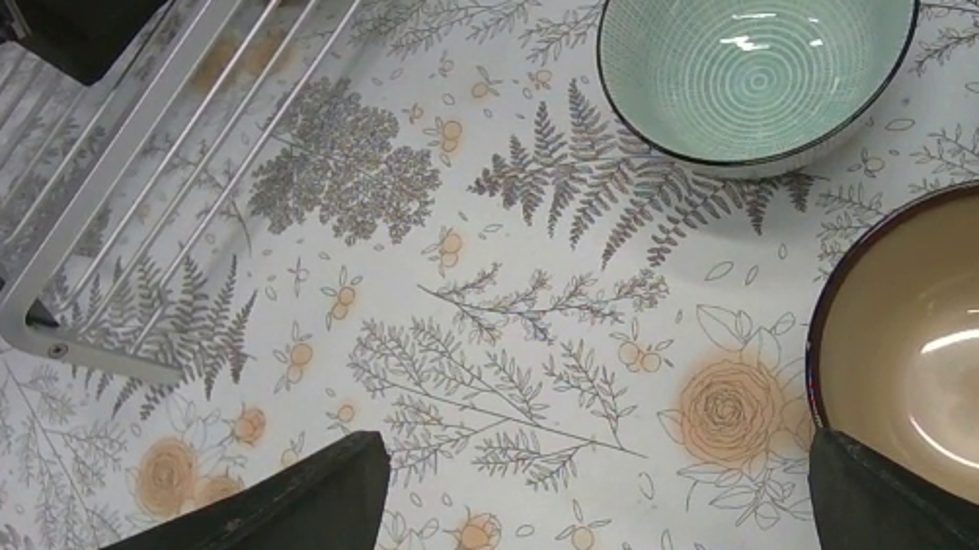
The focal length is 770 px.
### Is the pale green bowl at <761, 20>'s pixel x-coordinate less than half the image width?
No.

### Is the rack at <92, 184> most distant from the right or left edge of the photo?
Right.

